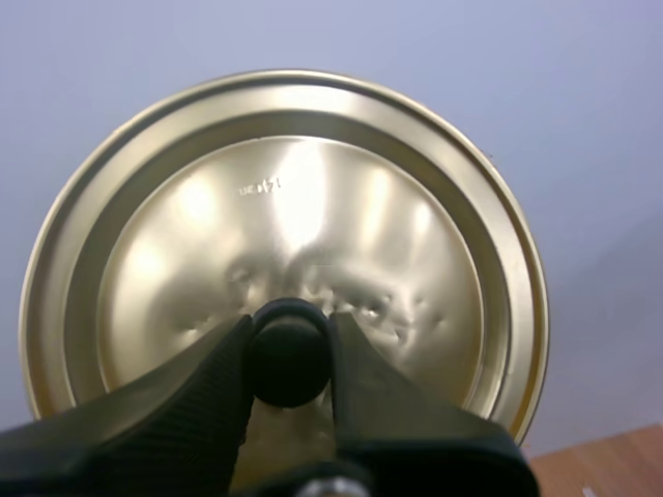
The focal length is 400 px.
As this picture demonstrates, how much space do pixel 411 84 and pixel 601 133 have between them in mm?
185

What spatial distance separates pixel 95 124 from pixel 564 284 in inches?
18.38

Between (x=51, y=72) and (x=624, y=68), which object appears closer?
(x=51, y=72)

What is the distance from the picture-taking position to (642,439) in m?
0.594

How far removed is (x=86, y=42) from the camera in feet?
0.899

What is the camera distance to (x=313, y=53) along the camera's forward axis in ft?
0.968

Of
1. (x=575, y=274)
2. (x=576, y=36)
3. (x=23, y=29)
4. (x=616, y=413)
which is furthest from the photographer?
(x=616, y=413)

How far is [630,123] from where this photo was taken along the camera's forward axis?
1.172 feet

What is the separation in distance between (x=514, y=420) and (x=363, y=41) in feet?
0.874

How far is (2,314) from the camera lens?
353 mm

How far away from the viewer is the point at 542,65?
1.058 ft

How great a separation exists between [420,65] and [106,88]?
0.233 m

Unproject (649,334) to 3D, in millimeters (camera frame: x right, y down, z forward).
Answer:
(386, 109, 496)

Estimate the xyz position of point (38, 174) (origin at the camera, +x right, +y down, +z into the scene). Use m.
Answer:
(-0.231, -0.056, 0.307)

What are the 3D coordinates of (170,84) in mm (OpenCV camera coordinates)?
(-123, -119, 291)

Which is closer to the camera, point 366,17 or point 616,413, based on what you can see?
point 366,17

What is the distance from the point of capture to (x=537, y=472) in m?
0.583

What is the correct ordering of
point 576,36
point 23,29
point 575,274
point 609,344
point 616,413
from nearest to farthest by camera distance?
point 23,29
point 576,36
point 575,274
point 609,344
point 616,413

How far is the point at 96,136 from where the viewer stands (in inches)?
11.84

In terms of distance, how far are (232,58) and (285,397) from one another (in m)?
0.259

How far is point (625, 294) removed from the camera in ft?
1.500

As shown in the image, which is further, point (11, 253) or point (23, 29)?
point (11, 253)

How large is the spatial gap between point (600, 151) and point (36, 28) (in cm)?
45.6
